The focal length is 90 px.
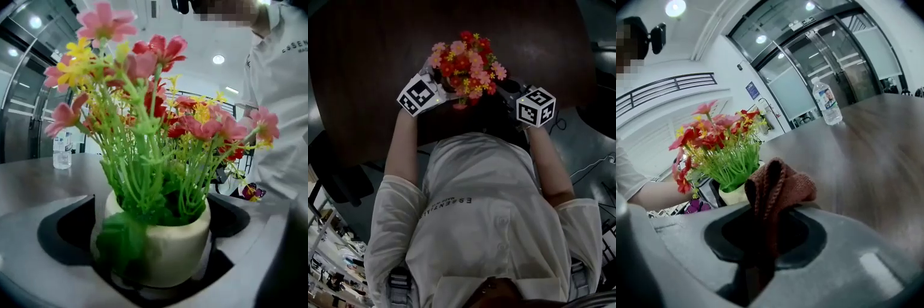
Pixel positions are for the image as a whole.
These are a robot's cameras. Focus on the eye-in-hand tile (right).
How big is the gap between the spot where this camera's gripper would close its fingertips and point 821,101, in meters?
0.370

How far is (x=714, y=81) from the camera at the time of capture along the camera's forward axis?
7.233 feet

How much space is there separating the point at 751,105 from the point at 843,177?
8.874 ft

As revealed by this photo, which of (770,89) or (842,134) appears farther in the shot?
(770,89)

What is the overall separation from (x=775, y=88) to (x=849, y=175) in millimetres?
2692

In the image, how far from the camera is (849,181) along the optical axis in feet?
0.365

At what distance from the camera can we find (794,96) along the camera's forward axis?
205.8cm

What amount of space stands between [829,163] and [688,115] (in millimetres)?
3458

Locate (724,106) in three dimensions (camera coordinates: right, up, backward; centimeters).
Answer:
(-157.8, 165.8, -277.7)

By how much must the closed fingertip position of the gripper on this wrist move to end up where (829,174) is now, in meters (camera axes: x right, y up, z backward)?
(0.120, 0.017, -0.042)

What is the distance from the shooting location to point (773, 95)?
2.242 meters

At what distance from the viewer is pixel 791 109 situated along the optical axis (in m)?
2.284

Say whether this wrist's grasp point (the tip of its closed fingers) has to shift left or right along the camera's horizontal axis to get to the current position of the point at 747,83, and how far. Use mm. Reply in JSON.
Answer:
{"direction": "left", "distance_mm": 581}

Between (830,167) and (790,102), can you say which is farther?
(790,102)

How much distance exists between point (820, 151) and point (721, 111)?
3.691 metres

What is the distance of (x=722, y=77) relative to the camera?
2159mm

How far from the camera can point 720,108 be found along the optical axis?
2830mm

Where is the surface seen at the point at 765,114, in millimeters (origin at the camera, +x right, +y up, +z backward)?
(-110, 1013, -2195)

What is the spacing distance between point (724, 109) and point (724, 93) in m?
0.708

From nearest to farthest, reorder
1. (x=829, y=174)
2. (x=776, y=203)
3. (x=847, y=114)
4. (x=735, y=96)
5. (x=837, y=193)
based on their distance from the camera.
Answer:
(x=776, y=203), (x=837, y=193), (x=829, y=174), (x=847, y=114), (x=735, y=96)

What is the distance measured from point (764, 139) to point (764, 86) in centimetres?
146.7

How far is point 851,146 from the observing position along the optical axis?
0.166m

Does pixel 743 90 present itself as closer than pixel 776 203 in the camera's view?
No

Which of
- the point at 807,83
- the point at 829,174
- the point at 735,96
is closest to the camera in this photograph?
the point at 829,174

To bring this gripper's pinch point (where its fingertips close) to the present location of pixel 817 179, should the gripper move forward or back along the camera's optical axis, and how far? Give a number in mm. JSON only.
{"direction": "forward", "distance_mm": 52}

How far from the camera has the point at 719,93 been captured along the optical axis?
6.932 ft

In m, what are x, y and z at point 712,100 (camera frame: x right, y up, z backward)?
(-1.516, 1.423, -1.943)
